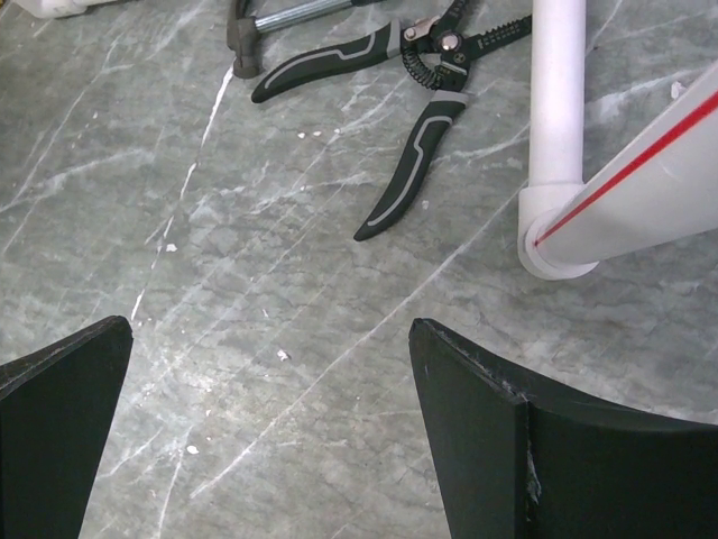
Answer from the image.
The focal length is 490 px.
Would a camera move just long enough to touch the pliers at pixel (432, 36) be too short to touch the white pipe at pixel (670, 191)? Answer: No
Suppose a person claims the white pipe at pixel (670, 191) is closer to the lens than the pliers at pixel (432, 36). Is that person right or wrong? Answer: Right
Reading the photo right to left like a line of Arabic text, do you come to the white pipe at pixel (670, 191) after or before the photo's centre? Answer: Before
